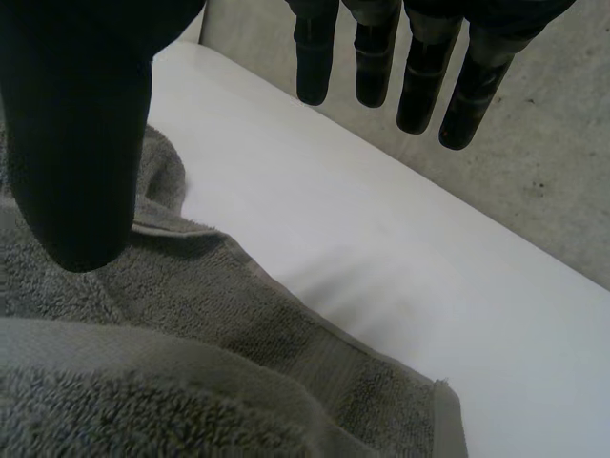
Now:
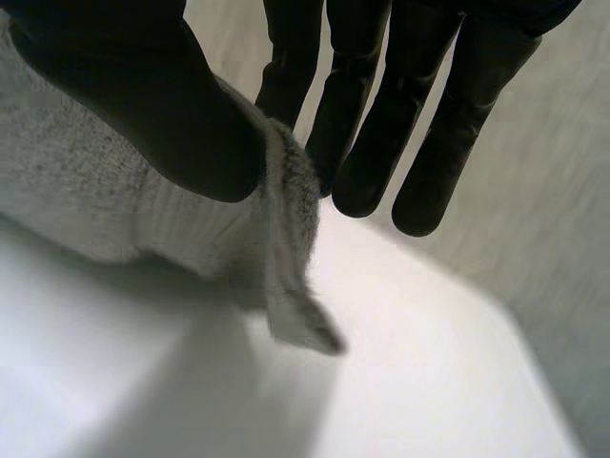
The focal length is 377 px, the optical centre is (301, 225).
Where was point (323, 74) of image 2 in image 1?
[569, 119]
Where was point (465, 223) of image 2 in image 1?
out of view
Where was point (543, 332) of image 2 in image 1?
out of view
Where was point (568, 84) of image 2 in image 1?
out of view
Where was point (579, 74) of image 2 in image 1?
out of view
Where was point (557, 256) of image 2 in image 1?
out of view
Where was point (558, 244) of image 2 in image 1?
out of view
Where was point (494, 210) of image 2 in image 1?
out of view
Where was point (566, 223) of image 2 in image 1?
out of view
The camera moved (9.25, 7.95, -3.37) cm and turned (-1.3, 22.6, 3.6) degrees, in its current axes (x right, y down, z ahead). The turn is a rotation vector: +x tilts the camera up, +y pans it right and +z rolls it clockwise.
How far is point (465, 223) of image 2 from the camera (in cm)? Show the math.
In image 1: out of view, so can't triangulate
Estimated depth ~ 62.1 cm
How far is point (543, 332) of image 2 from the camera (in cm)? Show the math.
In image 1: out of view, so can't triangulate
Estimated depth ~ 62.7 cm
